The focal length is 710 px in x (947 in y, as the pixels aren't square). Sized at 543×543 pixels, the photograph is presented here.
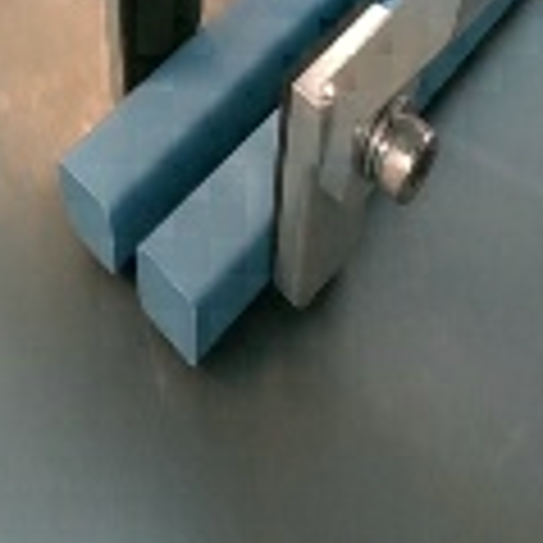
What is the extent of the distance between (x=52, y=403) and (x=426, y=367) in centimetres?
7.3

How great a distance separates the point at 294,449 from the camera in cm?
13.2

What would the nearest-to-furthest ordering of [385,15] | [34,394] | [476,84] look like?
1. [385,15]
2. [34,394]
3. [476,84]

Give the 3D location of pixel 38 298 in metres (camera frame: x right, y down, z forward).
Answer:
(-0.048, 0.004, 0.142)

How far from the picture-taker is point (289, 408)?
136mm

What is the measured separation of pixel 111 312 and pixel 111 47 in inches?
1.68

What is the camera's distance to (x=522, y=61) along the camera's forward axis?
0.18 metres

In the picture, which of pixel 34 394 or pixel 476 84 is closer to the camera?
pixel 34 394

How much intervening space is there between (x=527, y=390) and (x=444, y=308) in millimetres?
19

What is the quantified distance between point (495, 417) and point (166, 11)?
0.09m

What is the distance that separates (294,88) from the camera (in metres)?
0.11

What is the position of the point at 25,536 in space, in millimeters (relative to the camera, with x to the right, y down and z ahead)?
(-43, 35, 120)

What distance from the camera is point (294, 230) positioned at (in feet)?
0.42

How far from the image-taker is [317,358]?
0.14 m

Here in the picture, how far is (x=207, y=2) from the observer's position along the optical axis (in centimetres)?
18.7

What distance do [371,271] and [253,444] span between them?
0.130 ft

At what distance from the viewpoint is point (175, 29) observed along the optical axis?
15.5 centimetres

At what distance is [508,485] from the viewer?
5.22 inches

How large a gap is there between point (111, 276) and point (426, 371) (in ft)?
0.21

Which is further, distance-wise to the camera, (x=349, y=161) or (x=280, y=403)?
(x=280, y=403)

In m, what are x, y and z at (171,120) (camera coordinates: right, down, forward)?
(-0.021, -0.023, 0.145)

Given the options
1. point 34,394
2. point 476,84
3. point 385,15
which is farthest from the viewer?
point 476,84
